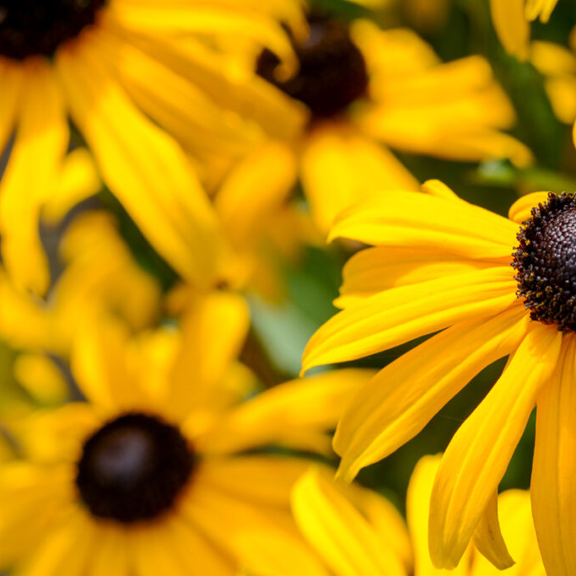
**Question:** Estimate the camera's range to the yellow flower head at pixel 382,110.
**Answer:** 24.3 centimetres from the camera.

